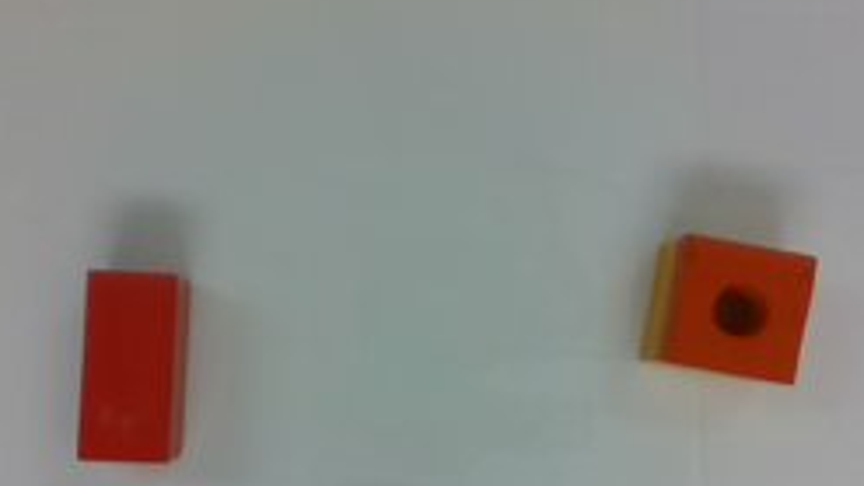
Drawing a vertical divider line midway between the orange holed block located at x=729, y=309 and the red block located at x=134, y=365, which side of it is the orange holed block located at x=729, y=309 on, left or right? right
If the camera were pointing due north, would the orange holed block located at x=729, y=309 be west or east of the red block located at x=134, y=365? east
